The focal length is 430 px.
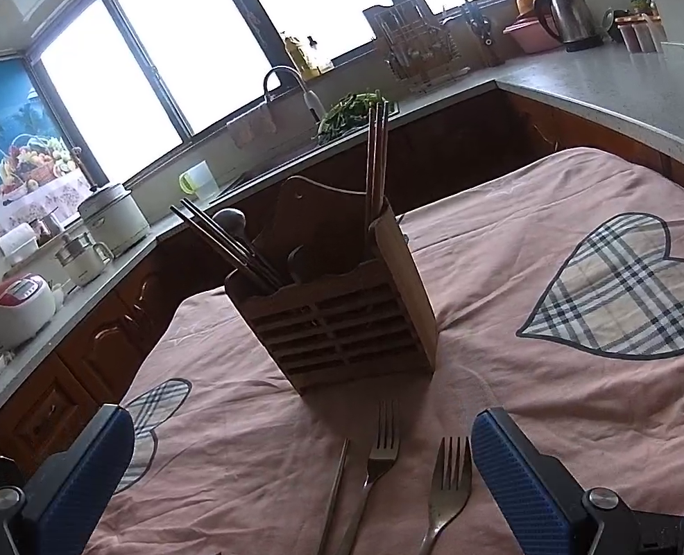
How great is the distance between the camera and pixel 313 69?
177.8 centimetres

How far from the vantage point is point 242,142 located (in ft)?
6.372

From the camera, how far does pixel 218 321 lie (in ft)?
2.162

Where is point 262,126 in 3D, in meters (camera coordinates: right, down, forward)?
(-0.361, -0.710, 1.891)

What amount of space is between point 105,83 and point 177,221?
119.1 centimetres

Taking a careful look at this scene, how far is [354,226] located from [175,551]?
1.026 ft

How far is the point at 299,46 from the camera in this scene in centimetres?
174.1

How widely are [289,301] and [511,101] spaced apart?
43.99 inches

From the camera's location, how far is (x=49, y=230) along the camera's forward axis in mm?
1733

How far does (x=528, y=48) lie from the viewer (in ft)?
4.698

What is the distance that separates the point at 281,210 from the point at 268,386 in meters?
0.187

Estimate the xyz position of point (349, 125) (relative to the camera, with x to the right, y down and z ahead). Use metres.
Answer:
(0.035, -0.565, 1.525)

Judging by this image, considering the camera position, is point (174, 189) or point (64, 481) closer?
point (64, 481)

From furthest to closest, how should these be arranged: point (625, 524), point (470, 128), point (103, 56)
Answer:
point (103, 56), point (470, 128), point (625, 524)

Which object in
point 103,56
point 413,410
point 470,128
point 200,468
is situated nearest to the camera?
point 413,410

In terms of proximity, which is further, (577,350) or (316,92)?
(316,92)

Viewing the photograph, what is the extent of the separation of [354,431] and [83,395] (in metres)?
1.103

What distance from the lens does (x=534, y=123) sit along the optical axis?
39.82 inches

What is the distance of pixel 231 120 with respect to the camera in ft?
6.814

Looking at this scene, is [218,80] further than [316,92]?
Yes

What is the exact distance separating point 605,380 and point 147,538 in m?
0.386

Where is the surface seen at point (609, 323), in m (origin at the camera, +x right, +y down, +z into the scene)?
(0.214, 0.034, 0.291)

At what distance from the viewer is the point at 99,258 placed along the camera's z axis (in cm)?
157.0
